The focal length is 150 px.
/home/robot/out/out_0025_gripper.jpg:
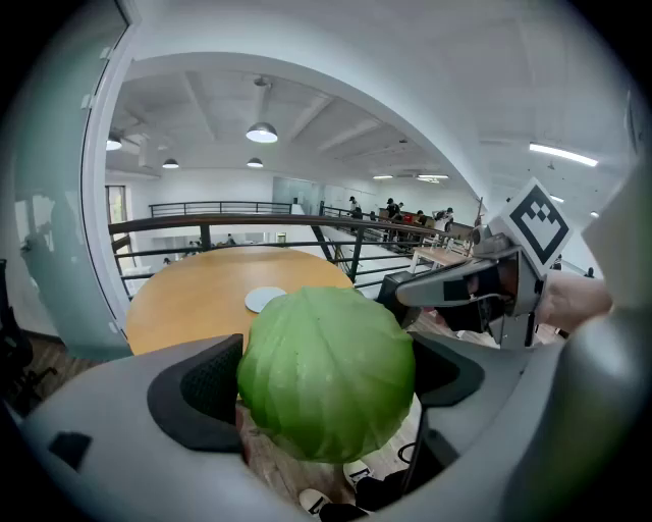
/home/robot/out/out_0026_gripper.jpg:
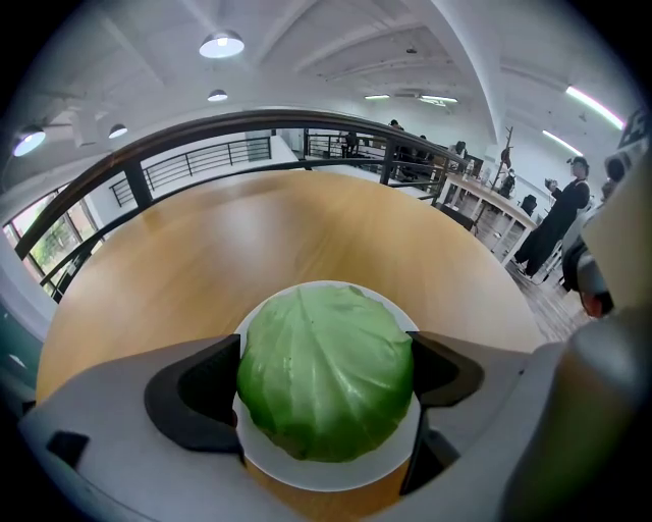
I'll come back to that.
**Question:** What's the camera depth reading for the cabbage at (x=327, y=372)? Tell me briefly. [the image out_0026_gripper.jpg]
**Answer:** The depth of the cabbage at (x=327, y=372) is 0.06 m.

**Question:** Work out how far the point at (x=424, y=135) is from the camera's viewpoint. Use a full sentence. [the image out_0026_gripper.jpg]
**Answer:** As far as I can tell, the point at (x=424, y=135) is 4.19 m from the camera.

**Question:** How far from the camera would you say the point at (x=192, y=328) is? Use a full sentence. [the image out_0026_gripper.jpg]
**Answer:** The camera is separated from the point at (x=192, y=328) by 0.11 m.

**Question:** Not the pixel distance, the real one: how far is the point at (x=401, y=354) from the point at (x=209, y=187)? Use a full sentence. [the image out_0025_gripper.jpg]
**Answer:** The straight-line distance between the point at (x=401, y=354) and the point at (x=209, y=187) is 7.10 m.

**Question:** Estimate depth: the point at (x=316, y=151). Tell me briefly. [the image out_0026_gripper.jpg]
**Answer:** The point at (x=316, y=151) sits 5.14 m from the camera.

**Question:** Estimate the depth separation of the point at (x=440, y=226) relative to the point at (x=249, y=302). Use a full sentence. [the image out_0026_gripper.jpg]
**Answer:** The depth of the point at (x=440, y=226) minus the depth of the point at (x=249, y=302) comes out to 0.13 m.

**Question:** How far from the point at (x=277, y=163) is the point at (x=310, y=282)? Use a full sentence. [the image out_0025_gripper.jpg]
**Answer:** The distance of the point at (x=310, y=282) from the point at (x=277, y=163) is about 6.72 m.

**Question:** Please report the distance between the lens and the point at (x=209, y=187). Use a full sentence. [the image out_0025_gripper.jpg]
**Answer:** The range from the camera to the point at (x=209, y=187) is 4.74 m.

